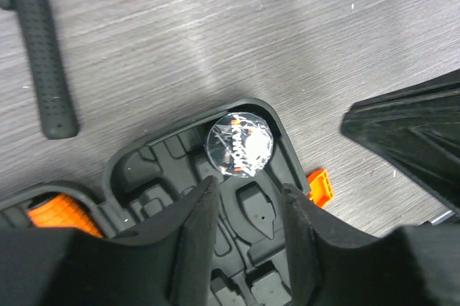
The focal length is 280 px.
> Tell me the along-axis distance from the gripper's tips to the thick orange handle seen at column 60, row 213. In m, please. Return JSON.
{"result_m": 0.006}
> Quick one: depth of the black perforated rubber handle seen at column 56, row 109, in m? Return JSON.
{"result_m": 0.185}
> How much do the fingers need to go left or right to get in line with the black perforated rubber handle seen at column 56, row 109, in m? Return JSON. Use signs: + is right.
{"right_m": -0.131}
> Say whether the thick orange handle seen at column 60, row 213 is left of the gripper. Return JSON.
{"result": true}
